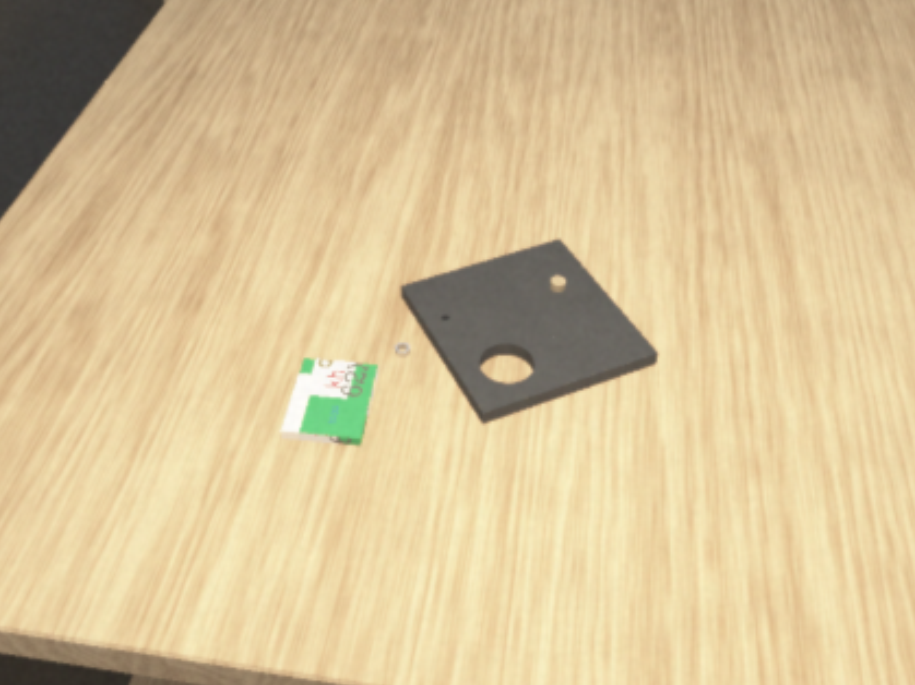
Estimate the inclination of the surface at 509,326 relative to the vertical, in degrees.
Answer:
90 deg
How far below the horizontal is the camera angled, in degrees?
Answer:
45 deg
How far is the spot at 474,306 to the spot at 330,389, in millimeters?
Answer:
122 mm
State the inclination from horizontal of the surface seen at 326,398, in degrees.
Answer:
0 deg
